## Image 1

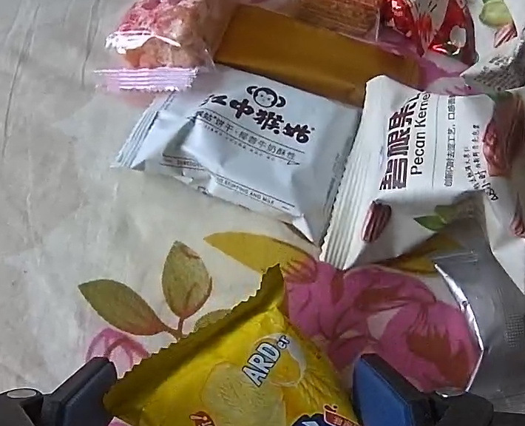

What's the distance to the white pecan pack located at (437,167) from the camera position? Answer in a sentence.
Seen from the camera, the white pecan pack located at (437,167) lies at a depth of 16.0 cm.

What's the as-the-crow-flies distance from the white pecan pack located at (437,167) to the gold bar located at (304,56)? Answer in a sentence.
Measured in 3D, the distance from the white pecan pack located at (437,167) to the gold bar located at (304,56) is 9.1 cm.

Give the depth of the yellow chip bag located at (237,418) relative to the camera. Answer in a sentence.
The depth of the yellow chip bag located at (237,418) is 13.1 cm.

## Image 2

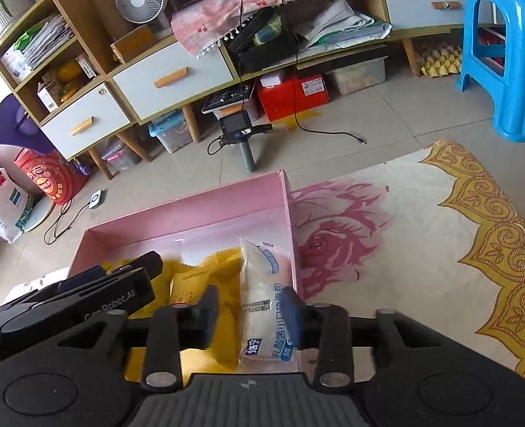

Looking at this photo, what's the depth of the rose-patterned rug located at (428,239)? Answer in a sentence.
Looking through the camera, the rose-patterned rug located at (428,239) is about 21.9 cm away.

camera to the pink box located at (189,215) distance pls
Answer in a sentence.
In this image, the depth of the pink box located at (189,215) is roughly 30.4 cm.

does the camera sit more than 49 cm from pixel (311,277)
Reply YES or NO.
NO

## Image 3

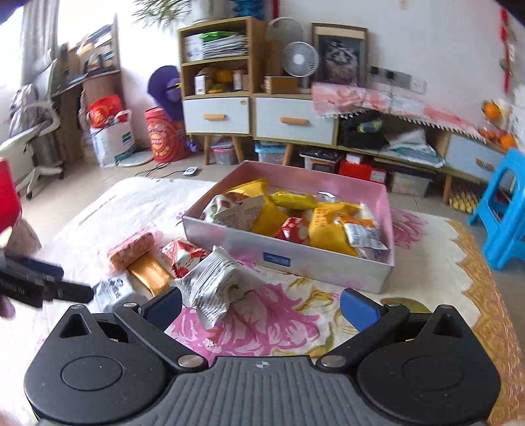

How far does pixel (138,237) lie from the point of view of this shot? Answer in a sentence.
From where the picture was taken, pixel (138,237) is about 29.2 cm away.

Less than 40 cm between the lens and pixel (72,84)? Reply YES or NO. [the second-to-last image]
NO

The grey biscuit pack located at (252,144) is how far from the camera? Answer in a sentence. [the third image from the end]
The depth of the grey biscuit pack located at (252,144) is 19.4 cm.

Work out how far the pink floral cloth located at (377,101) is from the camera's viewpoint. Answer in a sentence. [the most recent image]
Looking through the camera, the pink floral cloth located at (377,101) is about 86.3 cm away.

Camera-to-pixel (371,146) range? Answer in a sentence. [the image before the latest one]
The image puts pixel (371,146) at a depth of 78.6 cm.

